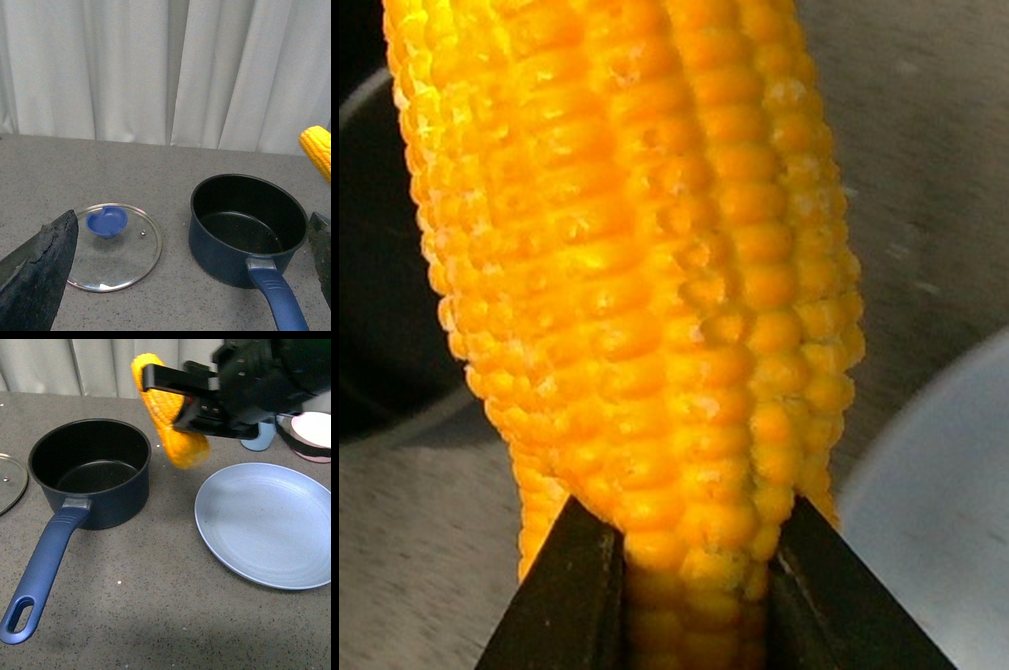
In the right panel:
point (371, 264) further from lens than the corn @ (610, 199)
Yes
point (1003, 115) further from lens than point (671, 59)
Yes
point (971, 383) further from lens than point (780, 467)
Yes
point (627, 411) further from lens than point (428, 518)
No
